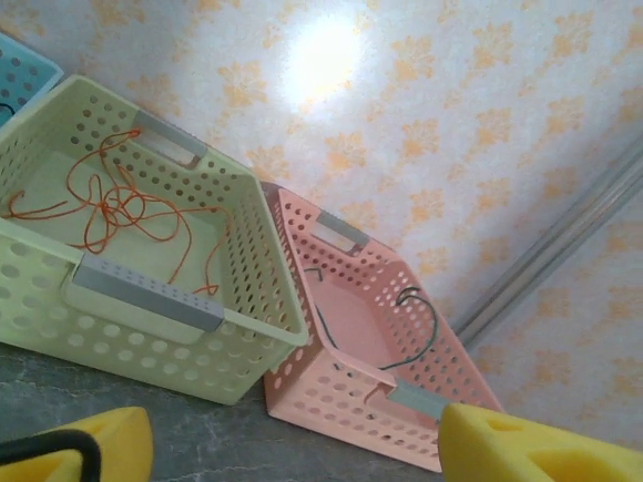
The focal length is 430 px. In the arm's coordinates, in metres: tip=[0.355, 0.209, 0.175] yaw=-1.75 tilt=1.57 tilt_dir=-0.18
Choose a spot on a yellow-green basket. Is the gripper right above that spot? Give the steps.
Yellow-green basket: pixel (101, 321)
Going straight down, the gripper lands: below the image
Error right in the image ≈ -0.056 m
Error up in the image ≈ 0.134 m
Image right, in the arm's axes = (cos(yaw), sin(yaw)) = (cos(-1.75), sin(-1.75)) = (-0.178, -0.984)
Image up, in the arm's axes = (-sin(yaw), cos(yaw)) = (0.984, -0.178)
Move = error right · image right + error up · image up = -0.056 · (-0.178, -0.984) + 0.134 · (0.984, -0.178) = (0.142, 0.031) m
New position = tip + move = (0.355, 0.209) + (0.142, 0.031) = (0.497, 0.240) m
Length of the move = √(0.142² + 0.031²) = 0.145 m
Lined up (within 0.02 m)? 0.145 ≥ 0.02, so no
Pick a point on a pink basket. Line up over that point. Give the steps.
Pink basket: pixel (344, 400)
Going straight down, the gripper lands: below the image
Error right in the image ≈ 0.118 m
Error up in the image ≈ 0.174 m
Image right, in the arm's axes = (cos(yaw), sin(yaw)) = (cos(-1.75), sin(-1.75)) = (-0.178, -0.984)
Image up, in the arm's axes = (-sin(yaw), cos(yaw)) = (0.984, -0.178)
Move = error right · image right + error up · image up = 0.118 · (-0.178, -0.984) + 0.174 · (0.984, -0.178) = (0.150, -0.147) m
New position = tip + move = (0.355, 0.209) + (0.150, -0.147) = (0.505, 0.062) m
Length of the move = √(0.150² + (-0.147)²) = 0.210 m
Lined up before moving (within 0.02 m)? 0.210 ≥ 0.02, so no
